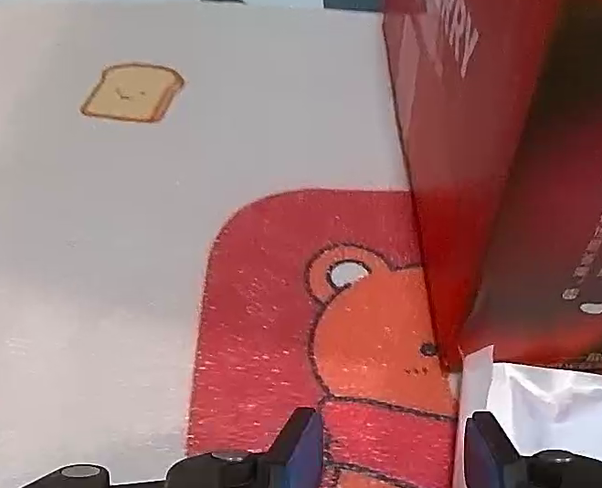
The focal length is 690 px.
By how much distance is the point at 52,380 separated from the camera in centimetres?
19.1

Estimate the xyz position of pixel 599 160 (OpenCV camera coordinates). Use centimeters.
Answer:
(6.4, -1.8, 13.7)

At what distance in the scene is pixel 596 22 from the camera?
4.45 inches

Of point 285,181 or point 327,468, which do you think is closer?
point 327,468

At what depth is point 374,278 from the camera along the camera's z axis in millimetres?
225

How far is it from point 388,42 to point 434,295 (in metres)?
0.155

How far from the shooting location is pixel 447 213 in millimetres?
195

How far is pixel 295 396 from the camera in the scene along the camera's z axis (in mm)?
193

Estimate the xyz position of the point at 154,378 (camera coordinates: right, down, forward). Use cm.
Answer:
(-4.3, 3.9, 19.4)

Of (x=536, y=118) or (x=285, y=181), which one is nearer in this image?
(x=536, y=118)

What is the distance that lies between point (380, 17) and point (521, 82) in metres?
0.236

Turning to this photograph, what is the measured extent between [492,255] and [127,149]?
6.38 inches

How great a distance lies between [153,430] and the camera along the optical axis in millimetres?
183

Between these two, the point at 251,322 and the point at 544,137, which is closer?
the point at 544,137

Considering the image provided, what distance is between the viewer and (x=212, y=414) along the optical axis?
0.187 m

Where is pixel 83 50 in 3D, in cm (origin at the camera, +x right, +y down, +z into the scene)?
(-10.9, -9.5, 31.8)

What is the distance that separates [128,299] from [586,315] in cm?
13.9

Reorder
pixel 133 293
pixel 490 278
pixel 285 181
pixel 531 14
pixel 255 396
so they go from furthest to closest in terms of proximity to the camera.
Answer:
1. pixel 285 181
2. pixel 133 293
3. pixel 255 396
4. pixel 490 278
5. pixel 531 14

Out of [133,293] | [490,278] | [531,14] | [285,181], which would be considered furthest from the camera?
[285,181]

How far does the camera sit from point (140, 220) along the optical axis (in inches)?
9.41

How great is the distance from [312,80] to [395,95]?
0.039 m

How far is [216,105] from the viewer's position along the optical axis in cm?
28.9
